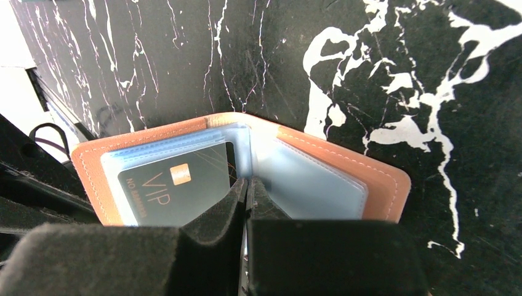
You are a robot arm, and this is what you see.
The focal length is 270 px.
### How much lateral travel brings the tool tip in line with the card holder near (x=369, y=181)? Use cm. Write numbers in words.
Four centimetres right.

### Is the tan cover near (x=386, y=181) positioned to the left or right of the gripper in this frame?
Right.

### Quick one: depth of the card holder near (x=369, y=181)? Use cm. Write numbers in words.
Nine centimetres.

